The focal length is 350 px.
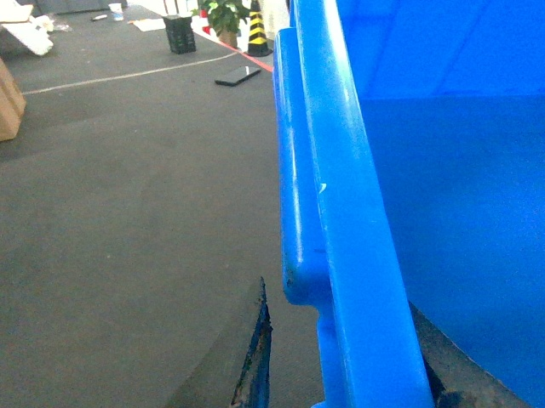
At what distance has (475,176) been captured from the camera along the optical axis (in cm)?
28.1

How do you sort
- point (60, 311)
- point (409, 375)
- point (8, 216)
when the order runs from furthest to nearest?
point (8, 216), point (60, 311), point (409, 375)

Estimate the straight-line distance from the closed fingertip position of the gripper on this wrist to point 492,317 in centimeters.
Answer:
18.4

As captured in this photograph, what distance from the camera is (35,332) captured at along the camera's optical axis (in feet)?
1.335

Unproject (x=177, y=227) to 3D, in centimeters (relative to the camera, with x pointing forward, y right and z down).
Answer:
(55.9, -16.6, 2.6)

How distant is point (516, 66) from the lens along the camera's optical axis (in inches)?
11.28

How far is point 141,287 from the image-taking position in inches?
18.01

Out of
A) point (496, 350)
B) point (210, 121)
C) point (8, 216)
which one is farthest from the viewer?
point (210, 121)

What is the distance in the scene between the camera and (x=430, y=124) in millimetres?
303

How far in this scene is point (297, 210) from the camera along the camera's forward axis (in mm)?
85

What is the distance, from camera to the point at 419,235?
252 mm

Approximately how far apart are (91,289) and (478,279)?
0.452 metres

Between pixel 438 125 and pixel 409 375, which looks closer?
pixel 409 375

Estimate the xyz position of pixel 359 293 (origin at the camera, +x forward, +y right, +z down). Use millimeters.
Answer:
(67, 15, 16)

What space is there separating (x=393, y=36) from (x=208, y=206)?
426 millimetres

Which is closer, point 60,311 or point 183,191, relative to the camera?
point 60,311

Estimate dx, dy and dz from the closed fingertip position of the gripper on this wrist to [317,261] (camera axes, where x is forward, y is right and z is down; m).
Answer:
(-0.023, 0.000, -0.011)

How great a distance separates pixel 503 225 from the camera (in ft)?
0.842

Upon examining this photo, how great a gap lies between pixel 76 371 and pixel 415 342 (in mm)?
416

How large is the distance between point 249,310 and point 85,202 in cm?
64.6

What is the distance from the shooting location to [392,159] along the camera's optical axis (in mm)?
283

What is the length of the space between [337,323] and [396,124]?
0.269 metres

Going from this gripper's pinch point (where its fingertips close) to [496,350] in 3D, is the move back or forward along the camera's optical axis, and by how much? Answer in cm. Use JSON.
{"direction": "forward", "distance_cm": 11.1}

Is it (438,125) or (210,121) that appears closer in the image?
(438,125)

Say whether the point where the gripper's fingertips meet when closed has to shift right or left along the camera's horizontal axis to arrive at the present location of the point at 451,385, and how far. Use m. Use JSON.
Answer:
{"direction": "right", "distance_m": 0.023}

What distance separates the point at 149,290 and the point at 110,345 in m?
0.082

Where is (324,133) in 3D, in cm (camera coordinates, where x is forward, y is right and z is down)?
(8.9, 1.1, -2.0)
